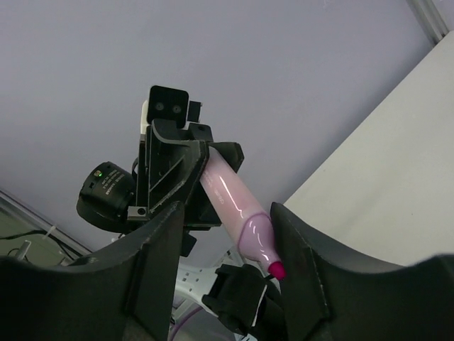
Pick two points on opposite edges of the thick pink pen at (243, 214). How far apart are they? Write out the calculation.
Actual size: about 2.0 cm
Edge pixels: (224, 226), (260, 204)
Apparent size = sqrt((260 - 224)^2 + (226 - 204)^2) = 42 px
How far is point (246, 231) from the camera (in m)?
0.118
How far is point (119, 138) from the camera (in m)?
0.643
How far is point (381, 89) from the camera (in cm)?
74.7
